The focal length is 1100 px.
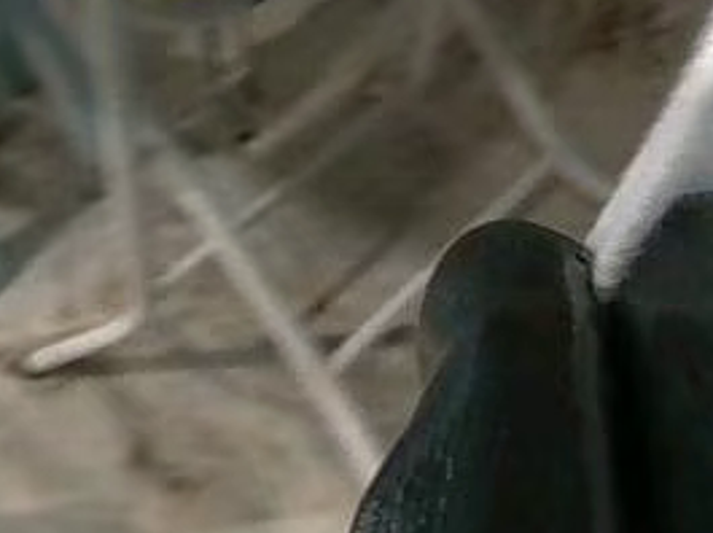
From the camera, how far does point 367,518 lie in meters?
0.069

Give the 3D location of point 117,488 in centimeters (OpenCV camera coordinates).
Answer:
(-20.4, 19.3, 101.6)

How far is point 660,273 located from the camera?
0.080 m

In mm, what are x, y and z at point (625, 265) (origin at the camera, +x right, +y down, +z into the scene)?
(21, 0, 84)

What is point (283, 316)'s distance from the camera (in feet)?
2.816

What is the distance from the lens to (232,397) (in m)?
1.064

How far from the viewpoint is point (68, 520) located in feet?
3.297

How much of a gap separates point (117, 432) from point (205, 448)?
0.301 ft

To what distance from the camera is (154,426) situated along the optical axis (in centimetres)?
105.7

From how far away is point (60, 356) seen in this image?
1114 mm

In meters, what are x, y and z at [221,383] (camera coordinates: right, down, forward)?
(-0.122, 0.109, 1.078)

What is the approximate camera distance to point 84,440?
1.065 meters

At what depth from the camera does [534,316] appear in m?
0.075
